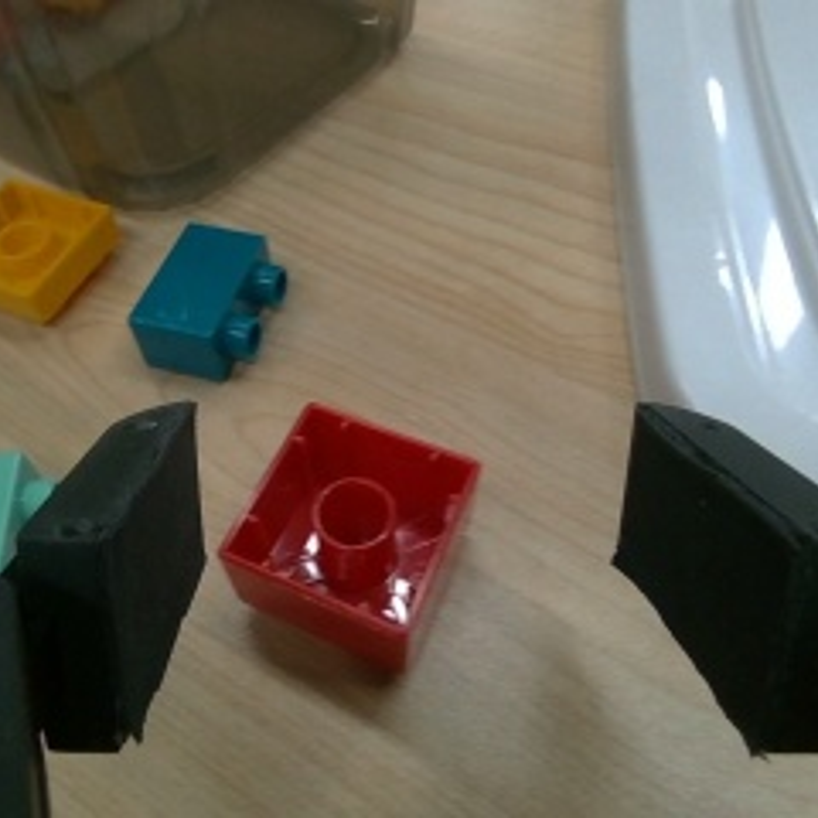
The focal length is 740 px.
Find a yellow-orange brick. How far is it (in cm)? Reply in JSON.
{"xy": [22, 250], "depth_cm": 17.9}
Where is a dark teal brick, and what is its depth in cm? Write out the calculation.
Location: (199, 315)
Endpoints: (175, 370), (244, 233)
Apparent size = sqrt((244 - 175)^2 + (370 - 233)^2) = 153 px
True size ≈ 3.4 cm
Depth = focal length * true size / apparent size = 740 * 3.4 / 153 = 16.4 cm
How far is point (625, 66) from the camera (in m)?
0.206
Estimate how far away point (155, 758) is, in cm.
11.7
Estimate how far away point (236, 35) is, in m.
0.168
